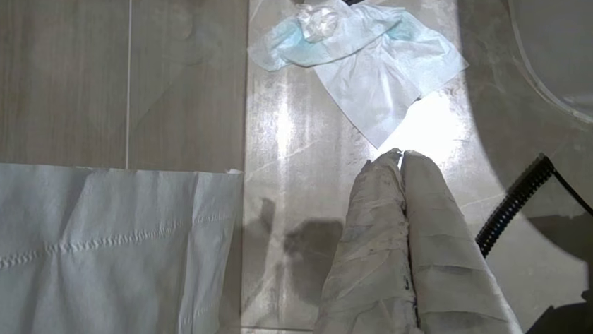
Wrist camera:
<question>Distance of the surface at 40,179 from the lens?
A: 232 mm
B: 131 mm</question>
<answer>B</answer>
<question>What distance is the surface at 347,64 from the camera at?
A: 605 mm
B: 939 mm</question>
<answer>A</answer>
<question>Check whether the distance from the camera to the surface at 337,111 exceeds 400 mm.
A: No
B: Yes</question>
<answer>B</answer>
